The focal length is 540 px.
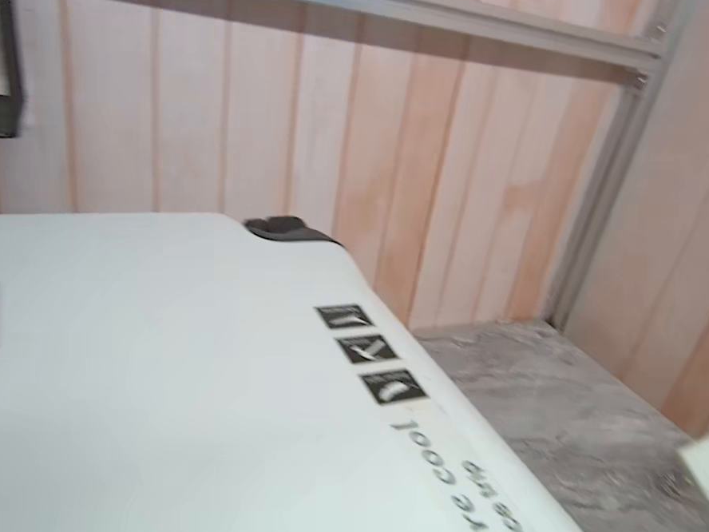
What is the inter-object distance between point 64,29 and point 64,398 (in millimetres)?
395

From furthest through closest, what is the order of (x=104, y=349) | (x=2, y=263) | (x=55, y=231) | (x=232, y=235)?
(x=232, y=235) → (x=55, y=231) → (x=2, y=263) → (x=104, y=349)

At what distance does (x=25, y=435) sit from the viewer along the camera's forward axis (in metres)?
0.18

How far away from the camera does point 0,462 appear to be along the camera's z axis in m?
0.17

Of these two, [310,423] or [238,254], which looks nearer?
[310,423]

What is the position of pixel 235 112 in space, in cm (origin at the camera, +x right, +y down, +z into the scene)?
(-12.4, -14.6, 57.2)

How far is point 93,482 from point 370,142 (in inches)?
20.88

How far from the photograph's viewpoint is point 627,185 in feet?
2.63

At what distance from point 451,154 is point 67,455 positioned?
606 millimetres

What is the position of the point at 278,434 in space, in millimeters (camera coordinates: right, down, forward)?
(-30, 63, 208)

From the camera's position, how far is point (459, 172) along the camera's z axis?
28.53 inches

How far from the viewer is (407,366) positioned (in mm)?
267

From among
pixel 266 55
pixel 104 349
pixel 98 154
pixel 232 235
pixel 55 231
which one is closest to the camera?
pixel 104 349

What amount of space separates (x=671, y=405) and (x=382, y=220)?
47.6cm

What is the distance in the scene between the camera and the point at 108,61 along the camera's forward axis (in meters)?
0.51

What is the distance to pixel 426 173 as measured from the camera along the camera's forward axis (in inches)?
27.73

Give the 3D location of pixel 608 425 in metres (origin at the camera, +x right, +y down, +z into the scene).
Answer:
(0.306, 0.181, 0.635)

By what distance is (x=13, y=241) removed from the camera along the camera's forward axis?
29.3 cm

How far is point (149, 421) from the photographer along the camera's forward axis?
7.90 inches

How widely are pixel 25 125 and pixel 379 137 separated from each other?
36.4cm

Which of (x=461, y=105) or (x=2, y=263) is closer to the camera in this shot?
(x=2, y=263)

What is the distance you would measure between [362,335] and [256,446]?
0.314ft

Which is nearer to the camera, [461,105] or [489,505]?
[489,505]
